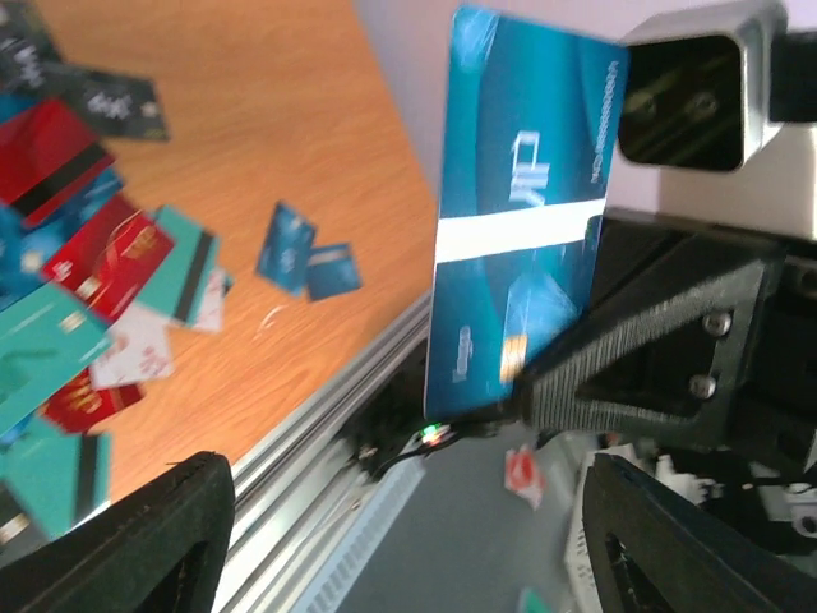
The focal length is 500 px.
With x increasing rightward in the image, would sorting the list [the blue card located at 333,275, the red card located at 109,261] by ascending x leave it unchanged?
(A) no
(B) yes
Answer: A
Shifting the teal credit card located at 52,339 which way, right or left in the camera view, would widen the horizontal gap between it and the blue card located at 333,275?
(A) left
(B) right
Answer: A
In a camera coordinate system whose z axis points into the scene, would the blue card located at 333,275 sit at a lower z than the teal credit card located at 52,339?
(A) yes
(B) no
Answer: B
